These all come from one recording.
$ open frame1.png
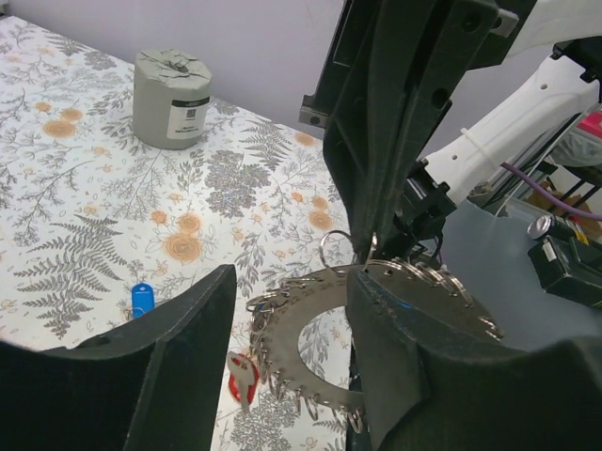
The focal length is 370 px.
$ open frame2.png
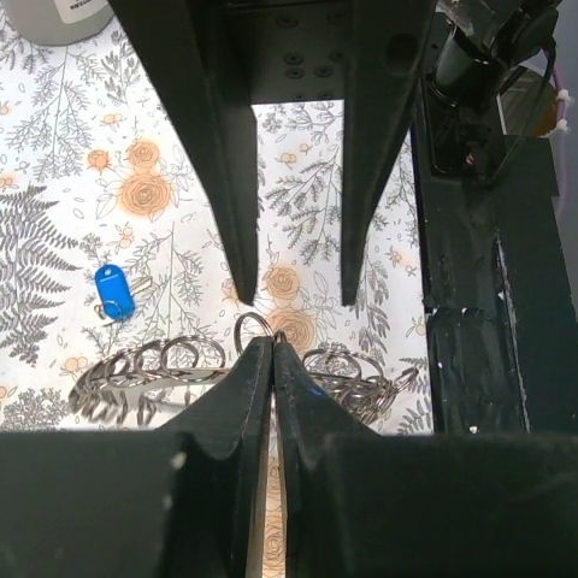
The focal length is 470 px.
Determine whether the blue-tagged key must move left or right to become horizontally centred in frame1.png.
right
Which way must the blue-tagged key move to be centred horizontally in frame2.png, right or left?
right
